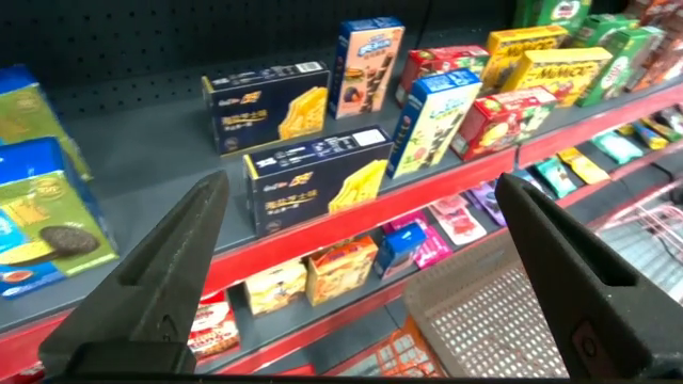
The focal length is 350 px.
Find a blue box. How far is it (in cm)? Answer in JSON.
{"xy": [267, 102], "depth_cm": 47.8}
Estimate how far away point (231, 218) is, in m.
0.435
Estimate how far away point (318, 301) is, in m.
0.838
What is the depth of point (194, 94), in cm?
59.1
